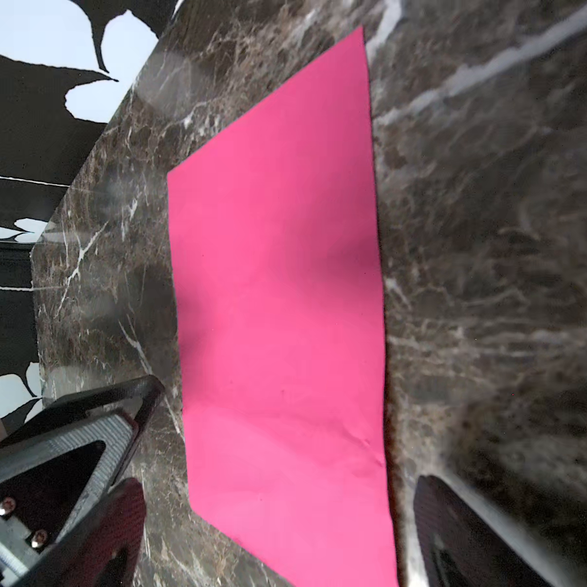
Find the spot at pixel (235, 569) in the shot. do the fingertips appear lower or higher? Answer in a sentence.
In the shot, the fingertips appear higher than the spot at pixel (235, 569).
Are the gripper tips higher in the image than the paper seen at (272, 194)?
No.
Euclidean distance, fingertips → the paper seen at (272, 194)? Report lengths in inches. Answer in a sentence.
The fingertips are 4.4 inches from the paper.
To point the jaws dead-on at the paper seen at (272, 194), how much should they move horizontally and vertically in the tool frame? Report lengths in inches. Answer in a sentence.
The gripper should go 0.1 inches to the left and 2.4 inches up.
